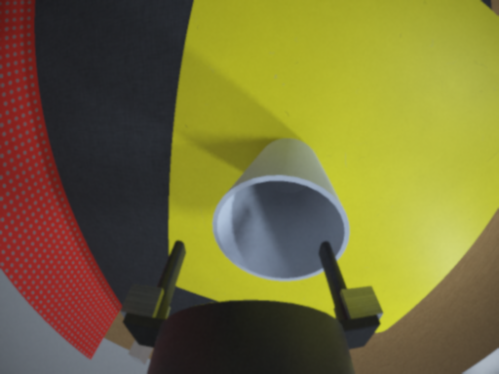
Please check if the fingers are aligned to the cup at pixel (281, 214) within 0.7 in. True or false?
false
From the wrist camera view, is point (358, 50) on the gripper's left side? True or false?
false
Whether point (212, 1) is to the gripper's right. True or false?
false
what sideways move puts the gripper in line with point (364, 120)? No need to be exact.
Close to 4 in right.
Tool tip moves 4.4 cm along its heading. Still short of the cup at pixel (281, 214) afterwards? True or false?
true
